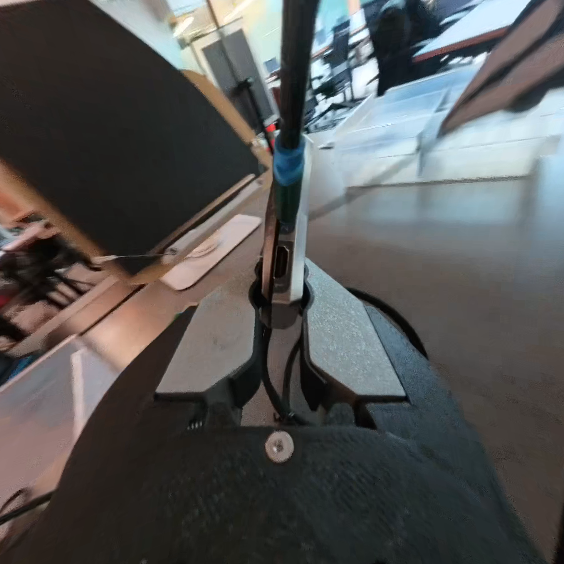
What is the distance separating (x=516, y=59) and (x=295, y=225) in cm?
27.7

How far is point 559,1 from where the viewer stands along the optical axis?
18.0 centimetres

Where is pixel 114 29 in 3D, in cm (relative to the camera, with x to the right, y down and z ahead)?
(-27.6, -41.6, 39.0)

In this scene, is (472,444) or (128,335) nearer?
(472,444)

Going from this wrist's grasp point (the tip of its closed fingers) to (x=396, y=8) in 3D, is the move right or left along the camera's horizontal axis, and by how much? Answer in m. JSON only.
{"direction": "right", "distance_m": 0.701}

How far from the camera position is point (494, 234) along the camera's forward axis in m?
0.28

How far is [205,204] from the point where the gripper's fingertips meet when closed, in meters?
0.27

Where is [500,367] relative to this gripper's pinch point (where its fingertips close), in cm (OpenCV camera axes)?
(17.4, 8.3, 3.6)

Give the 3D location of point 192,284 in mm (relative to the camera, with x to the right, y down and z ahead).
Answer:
(-162, 5, 427)

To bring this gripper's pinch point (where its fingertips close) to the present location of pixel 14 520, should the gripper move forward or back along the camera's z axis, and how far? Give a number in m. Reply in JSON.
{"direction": "forward", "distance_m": 0.084}

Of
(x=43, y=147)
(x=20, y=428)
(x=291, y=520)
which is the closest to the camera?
(x=291, y=520)

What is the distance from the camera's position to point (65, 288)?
2.82 m

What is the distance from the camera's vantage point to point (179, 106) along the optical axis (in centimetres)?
38.2

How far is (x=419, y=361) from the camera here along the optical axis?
7.3 centimetres

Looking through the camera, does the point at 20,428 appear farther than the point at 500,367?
Yes

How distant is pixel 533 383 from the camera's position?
0.17m

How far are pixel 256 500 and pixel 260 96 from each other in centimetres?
114.1

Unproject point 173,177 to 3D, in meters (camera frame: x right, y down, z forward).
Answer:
(-0.164, -0.158, 0.357)

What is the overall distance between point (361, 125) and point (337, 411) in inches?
23.30

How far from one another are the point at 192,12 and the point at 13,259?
629.3cm

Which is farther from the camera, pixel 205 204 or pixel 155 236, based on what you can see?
pixel 205 204

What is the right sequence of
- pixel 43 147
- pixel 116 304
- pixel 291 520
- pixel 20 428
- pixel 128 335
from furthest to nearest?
pixel 116 304
pixel 128 335
pixel 43 147
pixel 20 428
pixel 291 520

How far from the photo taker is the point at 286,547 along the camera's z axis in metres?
0.04

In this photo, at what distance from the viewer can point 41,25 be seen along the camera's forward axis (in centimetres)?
36.0

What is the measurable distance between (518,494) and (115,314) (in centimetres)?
56.1

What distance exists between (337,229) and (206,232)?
21.1 cm

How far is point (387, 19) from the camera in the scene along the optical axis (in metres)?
1.50
